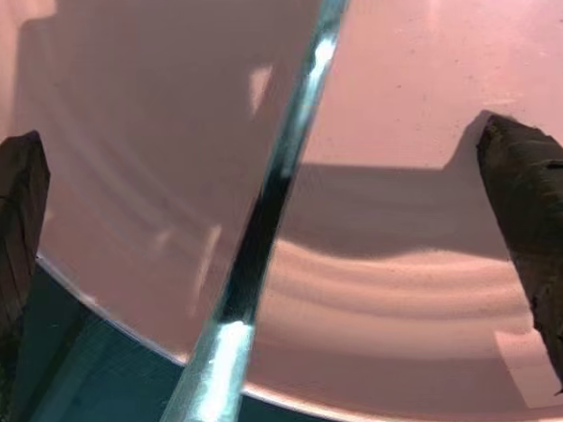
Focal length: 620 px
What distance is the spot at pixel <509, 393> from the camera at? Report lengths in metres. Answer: In this image, the depth of the spot at pixel <509, 393> is roughly 0.140 m.
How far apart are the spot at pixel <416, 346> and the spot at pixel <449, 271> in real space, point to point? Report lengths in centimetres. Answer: A straight line from the spot at pixel <416, 346> to the spot at pixel <449, 271> would be 1.9 cm long.
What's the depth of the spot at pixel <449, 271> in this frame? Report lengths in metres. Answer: The distance from the camera to the spot at pixel <449, 271> is 0.146 m.
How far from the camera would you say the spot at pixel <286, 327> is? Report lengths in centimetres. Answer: The range from the camera to the spot at pixel <286, 327> is 14.7 cm.
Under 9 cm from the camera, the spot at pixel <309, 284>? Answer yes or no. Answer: no
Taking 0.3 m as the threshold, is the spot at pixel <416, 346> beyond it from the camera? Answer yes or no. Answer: no
